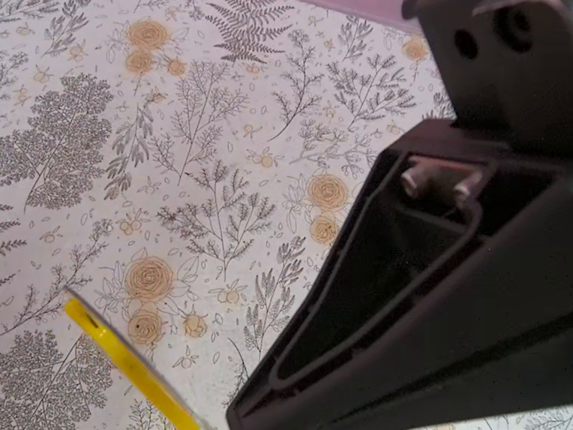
Is pixel <99, 247> or pixel <309, 329> the nearer one? Answer: Pixel <309, 329>
Distance of pixel <117, 303> from the lens? Round it. Answer: 41 centimetres
How far is pixel <128, 121> from me, looking through this camera? Round it. Answer: 51 centimetres
please estimate depth for pixel <241, 207>
Round it. Answer: 47 centimetres
